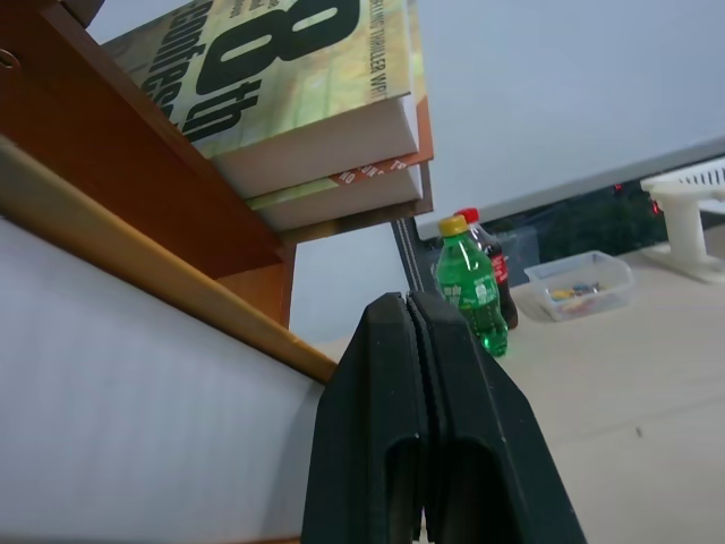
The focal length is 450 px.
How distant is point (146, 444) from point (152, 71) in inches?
9.23

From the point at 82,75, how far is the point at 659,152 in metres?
0.891

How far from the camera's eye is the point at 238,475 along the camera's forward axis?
73mm

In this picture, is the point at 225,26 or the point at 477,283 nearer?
the point at 225,26

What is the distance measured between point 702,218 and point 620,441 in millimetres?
431

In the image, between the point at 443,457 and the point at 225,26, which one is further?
the point at 225,26

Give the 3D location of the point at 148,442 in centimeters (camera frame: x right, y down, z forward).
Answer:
(-3.1, 2.4, 6.3)

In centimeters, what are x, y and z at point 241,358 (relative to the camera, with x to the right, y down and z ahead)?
(-2.2, 1.5, 8.1)

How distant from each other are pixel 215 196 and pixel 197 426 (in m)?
0.139

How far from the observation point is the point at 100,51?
143mm

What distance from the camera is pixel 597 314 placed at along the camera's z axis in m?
0.516

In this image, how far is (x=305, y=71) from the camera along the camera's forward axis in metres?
0.187

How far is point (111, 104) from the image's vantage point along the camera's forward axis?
15.2cm

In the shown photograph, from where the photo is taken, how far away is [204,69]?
8.62 inches

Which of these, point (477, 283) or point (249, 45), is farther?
point (477, 283)

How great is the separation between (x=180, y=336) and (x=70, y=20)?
0.122 metres

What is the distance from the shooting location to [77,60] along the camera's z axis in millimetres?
139

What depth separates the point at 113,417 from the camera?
6.0cm

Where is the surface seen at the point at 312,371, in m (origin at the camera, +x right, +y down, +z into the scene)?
(-0.011, 0.021, 0.094)

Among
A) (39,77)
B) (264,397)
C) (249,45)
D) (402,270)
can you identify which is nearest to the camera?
(264,397)

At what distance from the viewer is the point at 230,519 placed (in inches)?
2.74

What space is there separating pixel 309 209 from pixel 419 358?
0.148 m

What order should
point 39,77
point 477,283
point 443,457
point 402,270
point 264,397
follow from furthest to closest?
point 402,270 → point 477,283 → point 39,77 → point 264,397 → point 443,457
